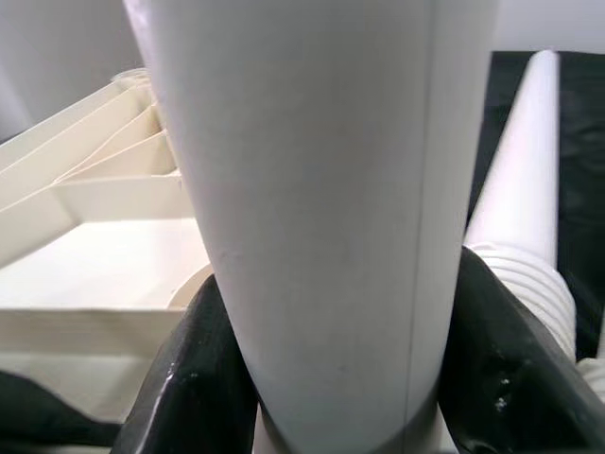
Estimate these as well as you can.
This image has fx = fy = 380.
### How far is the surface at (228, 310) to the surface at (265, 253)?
~1.4 cm

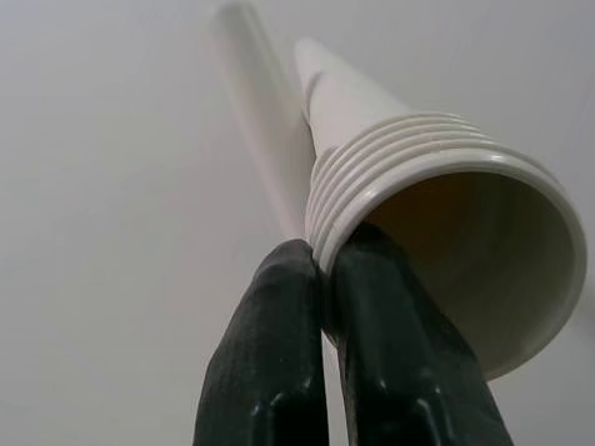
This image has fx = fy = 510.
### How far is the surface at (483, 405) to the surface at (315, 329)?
~2.3 cm

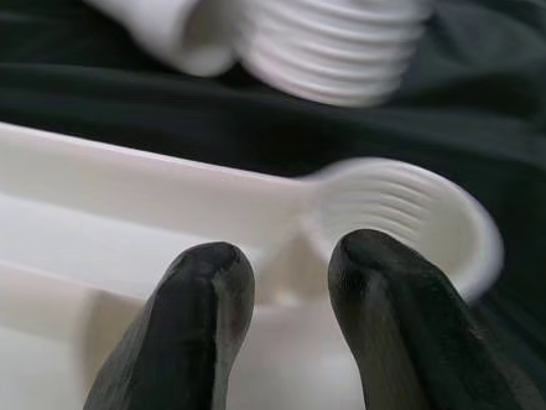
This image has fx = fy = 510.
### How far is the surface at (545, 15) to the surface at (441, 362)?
~37.6 cm

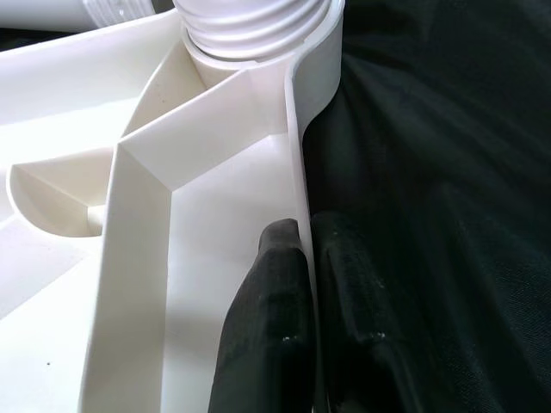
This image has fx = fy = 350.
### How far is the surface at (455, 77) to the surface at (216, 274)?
~12.0 cm

